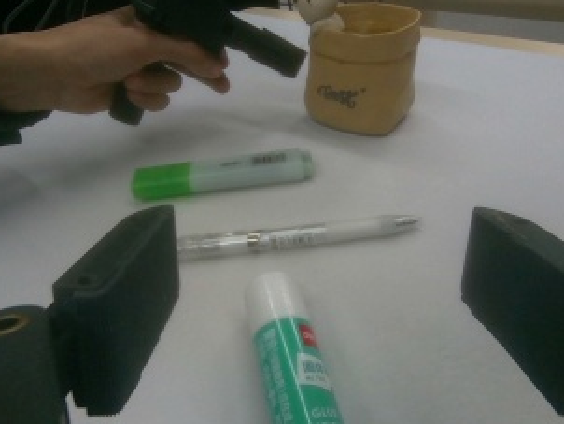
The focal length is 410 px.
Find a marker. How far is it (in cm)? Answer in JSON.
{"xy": [279, 167], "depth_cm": 27.0}
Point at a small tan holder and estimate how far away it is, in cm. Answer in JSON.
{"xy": [361, 56], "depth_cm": 27.4}
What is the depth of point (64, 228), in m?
0.262
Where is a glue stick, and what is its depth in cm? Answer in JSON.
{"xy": [299, 391], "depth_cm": 13.9}
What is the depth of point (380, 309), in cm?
19.3
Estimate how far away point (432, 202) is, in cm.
24.7
